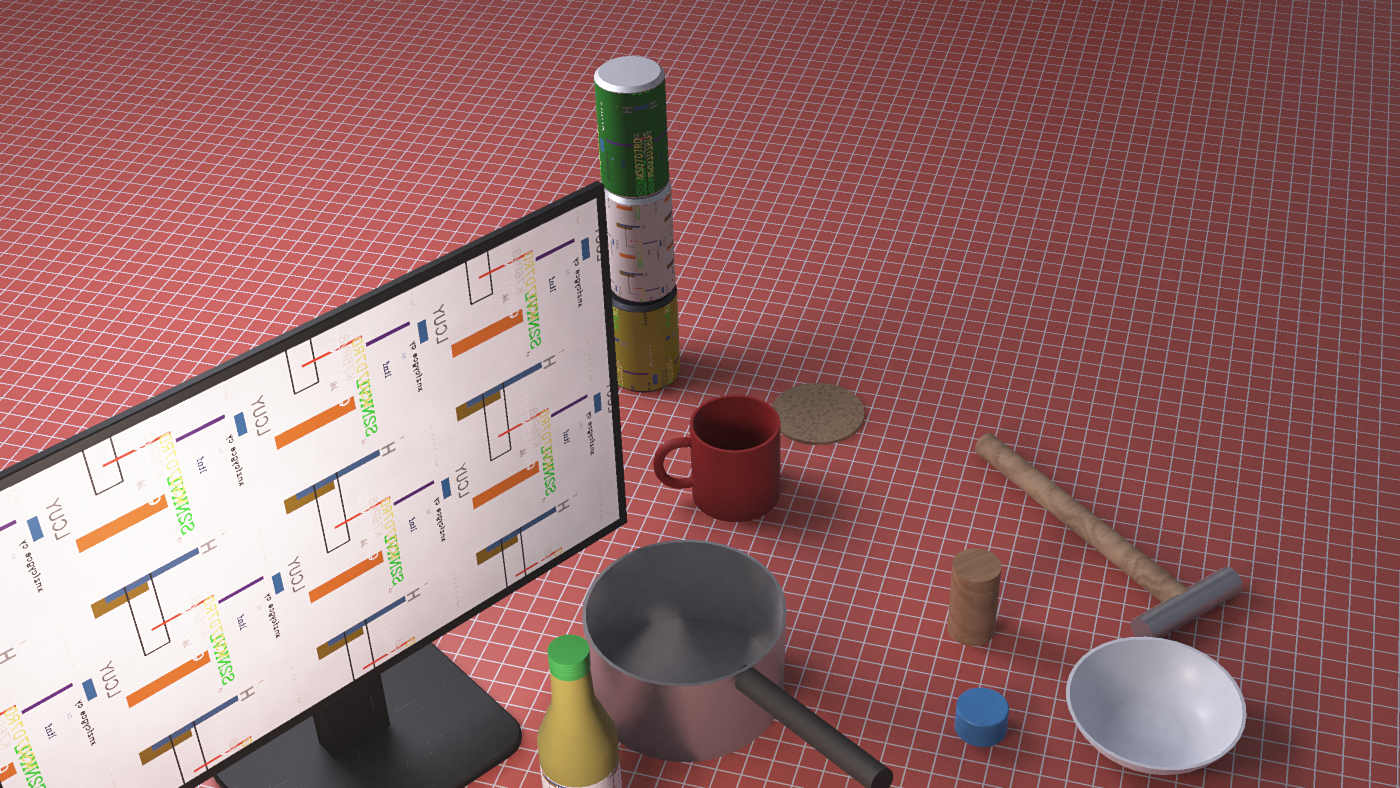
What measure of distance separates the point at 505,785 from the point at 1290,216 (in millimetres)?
1167

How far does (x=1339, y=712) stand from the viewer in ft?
5.183

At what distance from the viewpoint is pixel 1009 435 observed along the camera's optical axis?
6.138ft

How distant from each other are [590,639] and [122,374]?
2.370 feet

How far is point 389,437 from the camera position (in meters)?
1.409

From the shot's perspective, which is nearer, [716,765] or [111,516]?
[111,516]

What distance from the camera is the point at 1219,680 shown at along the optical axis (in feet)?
5.143

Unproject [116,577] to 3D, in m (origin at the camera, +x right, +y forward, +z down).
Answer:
(-0.401, 1.291, 0.126)

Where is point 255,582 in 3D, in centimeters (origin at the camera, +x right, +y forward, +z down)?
(-32.7, 138.4, 13.9)

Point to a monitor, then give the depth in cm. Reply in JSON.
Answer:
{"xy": [317, 533], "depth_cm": 140.4}

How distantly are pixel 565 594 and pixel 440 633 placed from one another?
0.598 feet

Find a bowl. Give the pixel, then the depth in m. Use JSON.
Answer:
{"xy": [1155, 705], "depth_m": 1.586}

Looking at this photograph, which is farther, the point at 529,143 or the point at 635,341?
the point at 529,143

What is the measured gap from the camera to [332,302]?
207.8 cm

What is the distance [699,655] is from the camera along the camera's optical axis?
5.395 ft

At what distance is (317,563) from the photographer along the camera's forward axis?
55.86 inches

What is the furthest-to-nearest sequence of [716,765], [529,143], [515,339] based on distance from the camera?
1. [529,143]
2. [716,765]
3. [515,339]

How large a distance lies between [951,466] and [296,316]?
0.740 meters

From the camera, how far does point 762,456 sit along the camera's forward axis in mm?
1742
